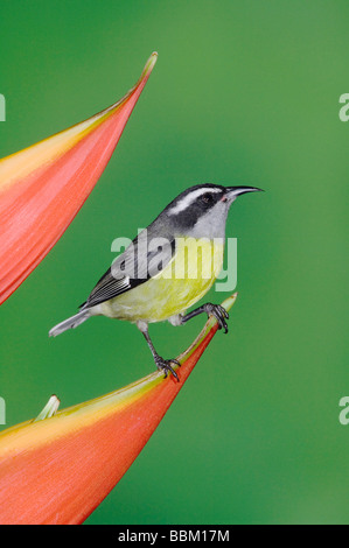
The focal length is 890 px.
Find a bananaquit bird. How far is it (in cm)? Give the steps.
Pixel: (166, 266)
Endpoints: (54, 336), (238, 187)
Span in the image = √((238 - 54)² + (336 - 187)²) = 237 px
Real span ≈ 9.7 cm
Depth = focal length · real span / span in the image = 890 · 9.7 / 237 = 36.4 cm
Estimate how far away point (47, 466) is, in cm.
29.0
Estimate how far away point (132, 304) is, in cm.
36.7
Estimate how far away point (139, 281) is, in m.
0.364
